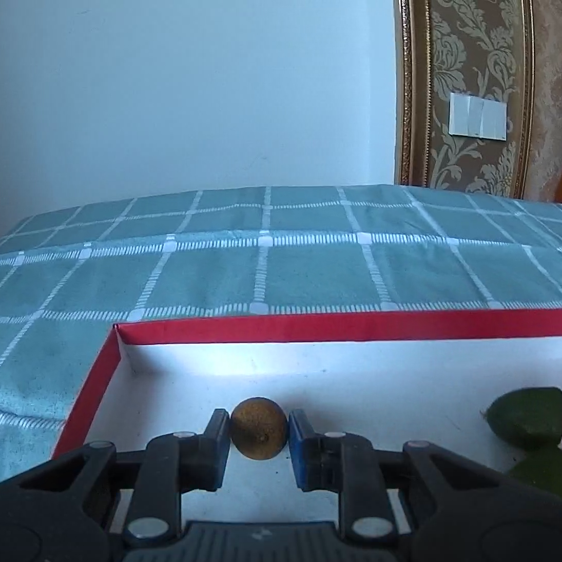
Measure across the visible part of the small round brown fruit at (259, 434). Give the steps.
True size ≈ 2.5 cm
Edges: (259, 397), (259, 460)
Size in pixels = 460 − 397 = 63 px
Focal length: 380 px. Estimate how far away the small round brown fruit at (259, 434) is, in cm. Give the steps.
Depth = focal length × true size ÷ size in pixels = 380 × 2.5 ÷ 63 = 15.1 cm
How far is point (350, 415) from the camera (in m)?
0.178
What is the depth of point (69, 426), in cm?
14.3
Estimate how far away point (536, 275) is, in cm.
28.6
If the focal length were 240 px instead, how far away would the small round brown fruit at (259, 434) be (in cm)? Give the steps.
Depth = focal length × true size ÷ size in pixels = 240 × 2.5 ÷ 63 = 9.5 cm
